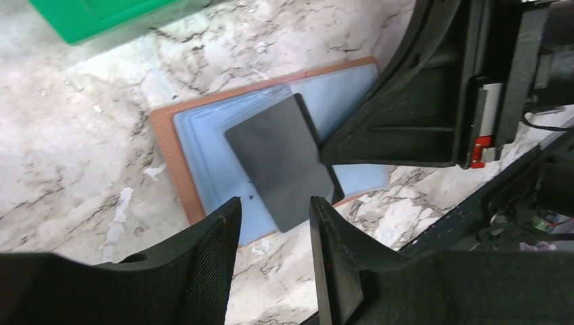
Question: What about the brown cover near (162, 115), within 20 cm of the jaw tips?
(1) Yes
(2) No
Answer: 1

